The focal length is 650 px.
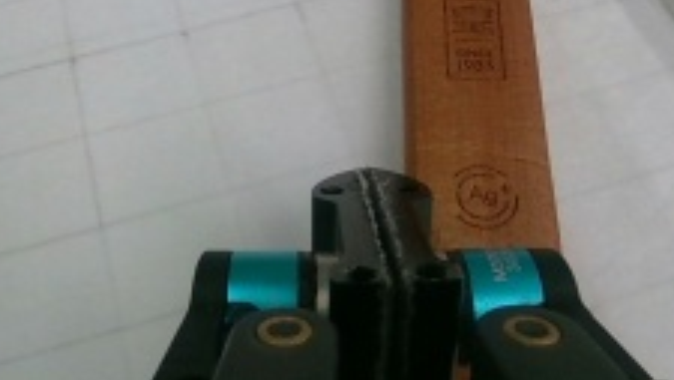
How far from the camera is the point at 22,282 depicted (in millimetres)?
110

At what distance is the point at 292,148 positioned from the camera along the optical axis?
12.3cm

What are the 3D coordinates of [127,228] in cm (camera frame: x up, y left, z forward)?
(-0.7, 3.8, 11.5)

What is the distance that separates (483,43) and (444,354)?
0.238 ft

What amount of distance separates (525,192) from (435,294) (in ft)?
0.158

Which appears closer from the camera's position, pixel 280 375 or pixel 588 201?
pixel 280 375

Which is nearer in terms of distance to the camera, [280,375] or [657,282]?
[280,375]

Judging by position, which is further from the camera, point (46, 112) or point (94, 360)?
point (46, 112)

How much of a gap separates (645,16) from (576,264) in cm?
6.0

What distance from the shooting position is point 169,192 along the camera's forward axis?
0.118 m

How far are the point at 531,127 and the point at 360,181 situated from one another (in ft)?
0.132

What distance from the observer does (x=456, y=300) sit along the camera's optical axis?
0.071 meters

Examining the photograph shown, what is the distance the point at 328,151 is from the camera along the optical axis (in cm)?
12.3

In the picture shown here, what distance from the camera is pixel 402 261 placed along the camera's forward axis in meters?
0.073

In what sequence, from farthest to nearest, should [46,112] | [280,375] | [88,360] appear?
[46,112]
[88,360]
[280,375]

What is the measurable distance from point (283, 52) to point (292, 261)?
67mm

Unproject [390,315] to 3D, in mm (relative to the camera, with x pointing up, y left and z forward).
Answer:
(-14, -6, 73)

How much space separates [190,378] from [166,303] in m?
0.044

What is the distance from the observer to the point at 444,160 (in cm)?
11.5

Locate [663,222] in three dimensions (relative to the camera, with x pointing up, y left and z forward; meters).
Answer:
(-0.006, -0.058, 0.118)

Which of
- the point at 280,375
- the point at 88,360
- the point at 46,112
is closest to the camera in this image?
the point at 280,375

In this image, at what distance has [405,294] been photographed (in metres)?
0.071

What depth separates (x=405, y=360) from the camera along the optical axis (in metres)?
0.072
